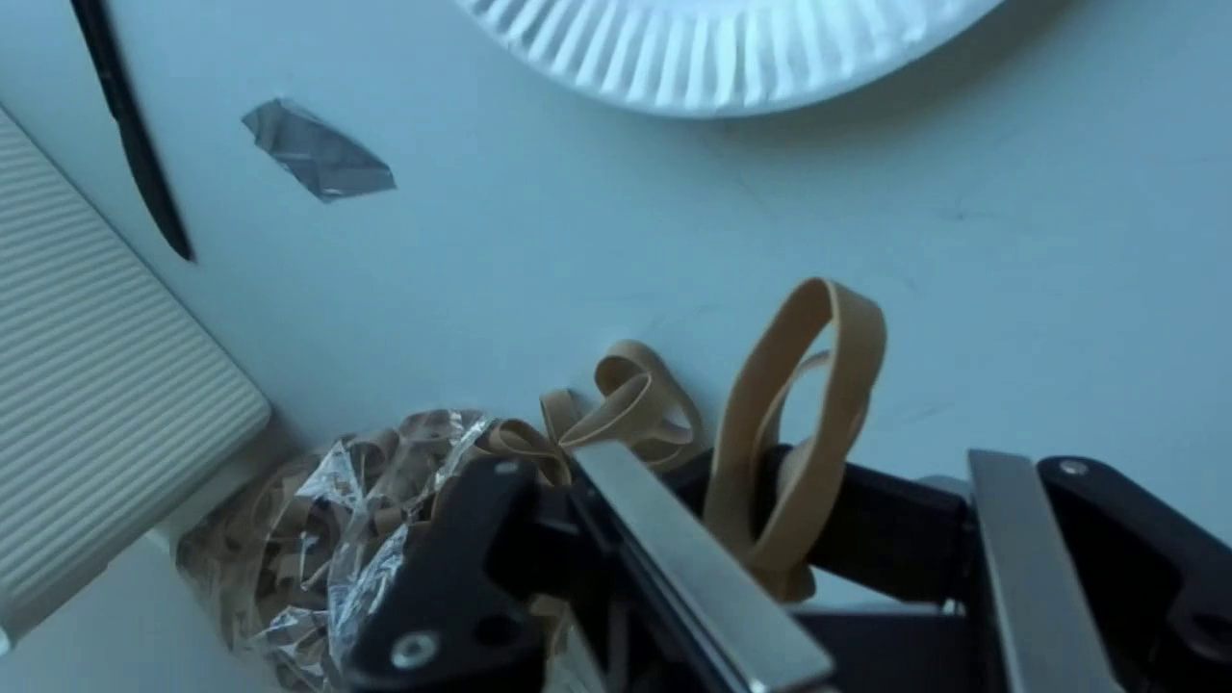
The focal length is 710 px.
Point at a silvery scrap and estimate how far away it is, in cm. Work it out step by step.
Position in the image: (318, 148)
Opposite edges: (254, 107), (369, 193)
Size in pixels = √((369 - 254)² + (193 - 107)²) = 144 px
Real size ≈ 6.2 cm
Distance = focal length · real size / size in pixels = 710 · 6.2 / 144 = 30.6 cm
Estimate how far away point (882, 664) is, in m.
0.08
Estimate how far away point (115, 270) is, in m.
0.39
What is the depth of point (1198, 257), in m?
0.20
